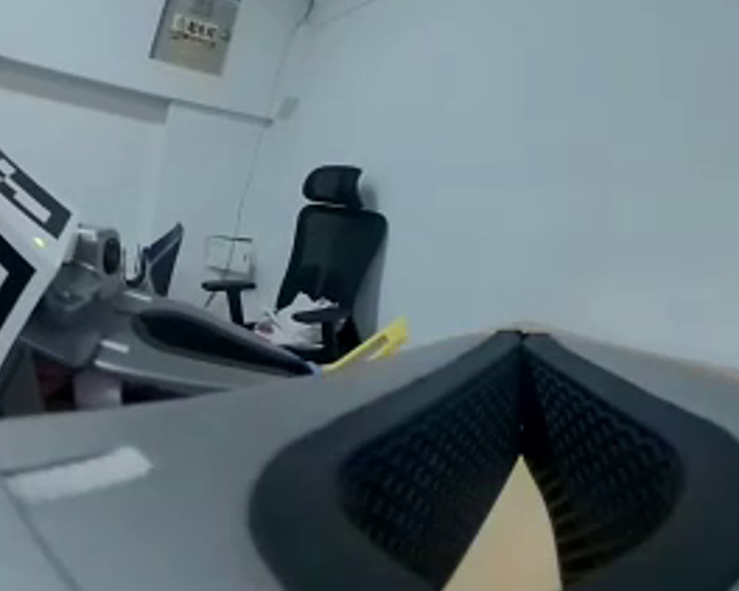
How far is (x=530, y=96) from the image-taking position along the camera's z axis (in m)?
1.079

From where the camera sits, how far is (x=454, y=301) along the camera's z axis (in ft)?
4.675

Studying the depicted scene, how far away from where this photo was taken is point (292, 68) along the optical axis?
245.0cm

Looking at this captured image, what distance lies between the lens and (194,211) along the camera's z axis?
255.8cm

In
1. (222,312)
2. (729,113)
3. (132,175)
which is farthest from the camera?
(222,312)

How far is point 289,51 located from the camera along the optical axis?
2.475 meters

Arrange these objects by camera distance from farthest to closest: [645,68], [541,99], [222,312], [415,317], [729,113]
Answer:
[222,312]
[415,317]
[541,99]
[645,68]
[729,113]

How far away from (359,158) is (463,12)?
2.588 feet

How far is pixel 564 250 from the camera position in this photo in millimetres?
1050

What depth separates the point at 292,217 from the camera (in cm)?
236.3

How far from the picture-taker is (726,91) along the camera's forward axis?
24.46 inches

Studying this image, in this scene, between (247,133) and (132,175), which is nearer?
(132,175)

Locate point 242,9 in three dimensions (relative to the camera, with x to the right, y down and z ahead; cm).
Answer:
(-88.5, -160.0, 226.8)

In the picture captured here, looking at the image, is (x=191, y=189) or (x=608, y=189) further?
(x=191, y=189)

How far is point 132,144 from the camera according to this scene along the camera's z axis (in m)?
2.317

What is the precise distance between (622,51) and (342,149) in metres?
1.402

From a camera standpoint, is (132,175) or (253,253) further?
(253,253)

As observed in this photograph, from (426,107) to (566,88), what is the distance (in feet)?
2.015

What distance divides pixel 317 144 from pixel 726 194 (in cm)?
193.2

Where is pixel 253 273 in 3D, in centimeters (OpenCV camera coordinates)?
(-69.3, -11.5, 273.1)

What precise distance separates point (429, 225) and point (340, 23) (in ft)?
4.451

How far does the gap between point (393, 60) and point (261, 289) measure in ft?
5.226

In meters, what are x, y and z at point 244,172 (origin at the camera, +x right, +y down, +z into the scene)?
(-0.775, -0.695, 2.618)
